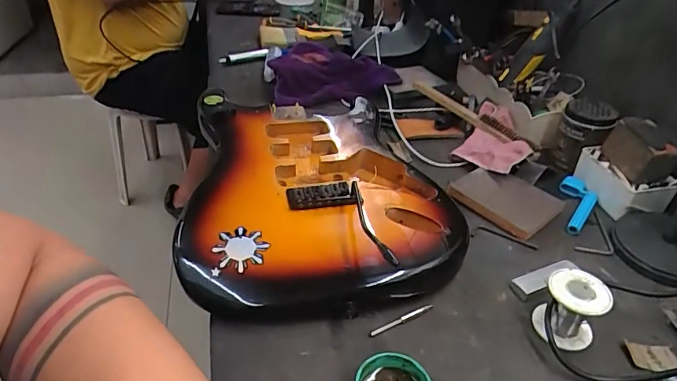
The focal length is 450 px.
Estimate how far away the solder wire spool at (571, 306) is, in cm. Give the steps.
Edge pixels: (595, 276), (557, 347)
Actual size ≈ 7.5 cm
Size in the image = sqrt((595 - 557)^2 + (347 - 276)^2) = 81 px
Distance = focal length * actual size / size in the image = 450 * 7.5 / 81 = 41.7 cm
